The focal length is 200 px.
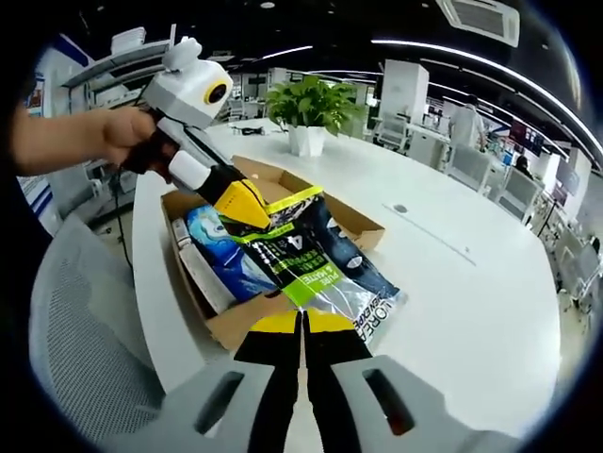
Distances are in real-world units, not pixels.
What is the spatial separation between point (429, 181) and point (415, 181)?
0.294ft

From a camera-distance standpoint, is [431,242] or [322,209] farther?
[431,242]

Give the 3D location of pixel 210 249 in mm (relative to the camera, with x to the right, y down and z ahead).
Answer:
(-140, 40, 278)

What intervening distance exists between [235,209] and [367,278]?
0.133 meters

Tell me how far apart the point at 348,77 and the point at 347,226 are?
23.042ft

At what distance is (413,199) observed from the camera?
1.744 feet

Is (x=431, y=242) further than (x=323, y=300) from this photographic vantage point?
Yes

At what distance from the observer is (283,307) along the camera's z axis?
0.214 meters

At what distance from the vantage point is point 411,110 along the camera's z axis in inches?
157.30

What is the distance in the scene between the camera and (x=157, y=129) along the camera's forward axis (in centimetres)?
11.8

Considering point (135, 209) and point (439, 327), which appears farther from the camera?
point (135, 209)

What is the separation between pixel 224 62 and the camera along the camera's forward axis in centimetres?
457.1

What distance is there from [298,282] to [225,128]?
1.477m

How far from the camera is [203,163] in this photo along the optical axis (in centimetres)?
13.3

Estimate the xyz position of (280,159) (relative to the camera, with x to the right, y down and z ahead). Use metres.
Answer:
(-0.085, -0.246, 0.729)

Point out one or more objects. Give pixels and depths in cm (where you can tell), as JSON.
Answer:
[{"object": "blue wipes pack", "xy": [221, 250], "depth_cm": 27.4}, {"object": "brown shoe box", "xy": [353, 212], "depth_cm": 37.2}, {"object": "grey mesh chair", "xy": [75, 321]}, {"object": "white table", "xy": [471, 311]}, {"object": "potted plant", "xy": [306, 104], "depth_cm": 56.4}]

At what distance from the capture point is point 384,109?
177.71 inches

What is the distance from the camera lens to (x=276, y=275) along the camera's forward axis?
15.2cm
